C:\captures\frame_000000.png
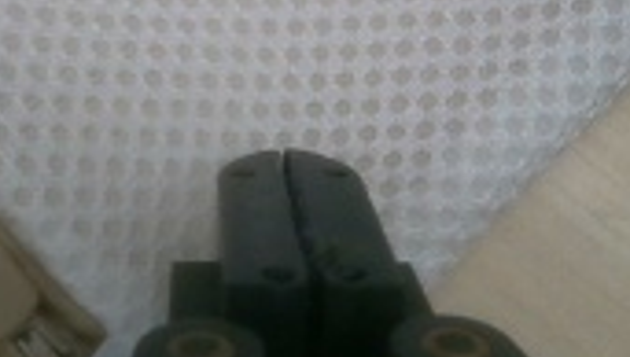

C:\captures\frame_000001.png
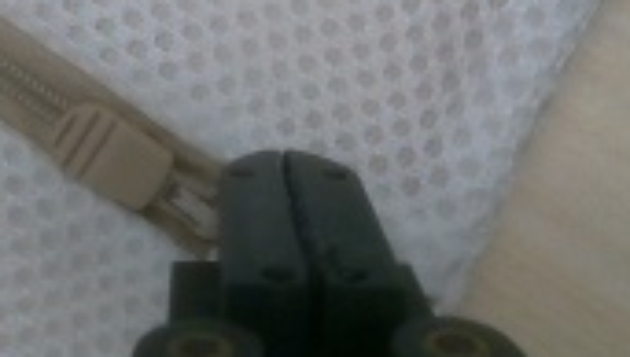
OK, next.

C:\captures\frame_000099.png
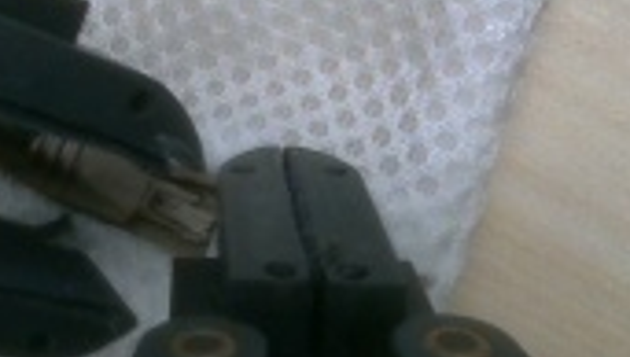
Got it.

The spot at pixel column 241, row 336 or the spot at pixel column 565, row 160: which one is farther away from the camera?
spot at pixel column 565, row 160
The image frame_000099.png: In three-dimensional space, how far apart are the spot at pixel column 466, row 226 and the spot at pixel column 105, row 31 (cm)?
6.0
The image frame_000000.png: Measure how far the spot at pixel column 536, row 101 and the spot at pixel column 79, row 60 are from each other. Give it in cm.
6.9
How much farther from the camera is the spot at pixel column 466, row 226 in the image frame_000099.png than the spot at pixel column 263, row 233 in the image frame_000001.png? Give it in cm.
3.2
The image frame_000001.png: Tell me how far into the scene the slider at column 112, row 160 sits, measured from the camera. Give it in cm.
10.0
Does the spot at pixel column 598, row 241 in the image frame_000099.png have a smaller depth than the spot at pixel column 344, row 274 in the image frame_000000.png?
no
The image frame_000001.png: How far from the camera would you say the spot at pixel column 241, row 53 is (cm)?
12.0
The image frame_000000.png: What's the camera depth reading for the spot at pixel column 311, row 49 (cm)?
10.4
